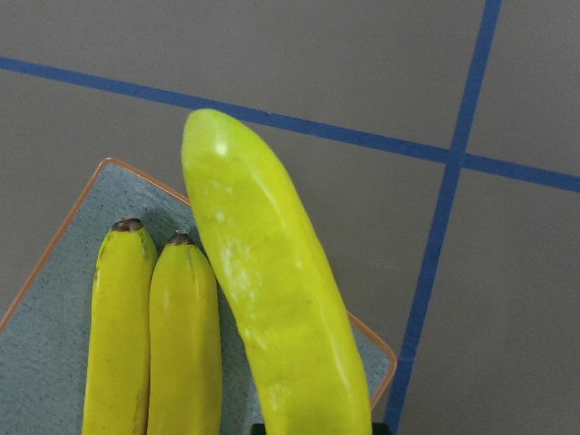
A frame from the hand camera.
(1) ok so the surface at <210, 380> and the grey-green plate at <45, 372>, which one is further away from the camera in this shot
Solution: grey-green plate at <45, 372>
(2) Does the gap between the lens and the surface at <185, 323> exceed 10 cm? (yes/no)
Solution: Yes
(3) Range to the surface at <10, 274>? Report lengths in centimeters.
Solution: 33.5
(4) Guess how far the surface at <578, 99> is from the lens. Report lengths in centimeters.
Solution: 27.2
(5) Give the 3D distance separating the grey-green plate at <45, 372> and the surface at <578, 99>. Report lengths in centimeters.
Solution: 38.7
